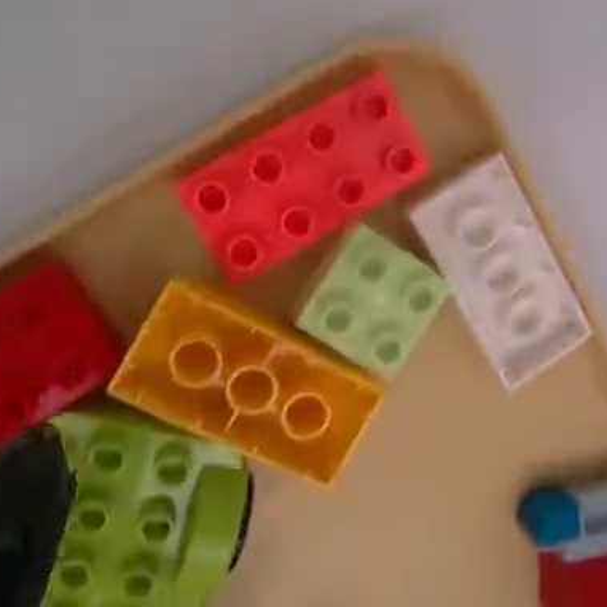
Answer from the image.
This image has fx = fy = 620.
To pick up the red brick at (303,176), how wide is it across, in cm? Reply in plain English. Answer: The red brick at (303,176) is roughly 3.1cm across.
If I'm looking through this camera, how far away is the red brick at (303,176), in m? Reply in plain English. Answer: The z-distance from the camera to the red brick at (303,176) is 0.167m.
